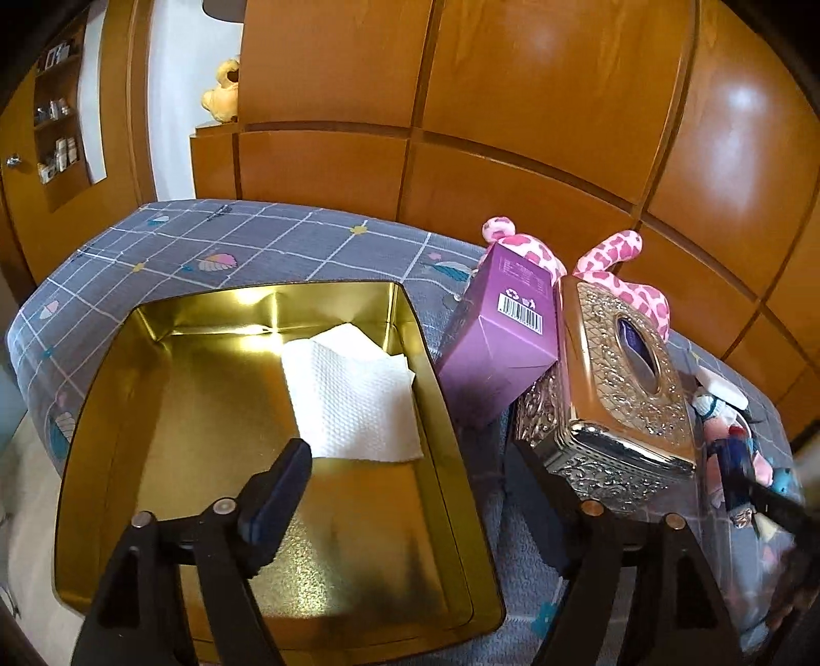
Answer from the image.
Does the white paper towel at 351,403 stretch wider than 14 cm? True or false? false
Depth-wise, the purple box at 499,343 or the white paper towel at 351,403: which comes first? the purple box
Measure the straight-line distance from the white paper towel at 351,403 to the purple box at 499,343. 115 mm
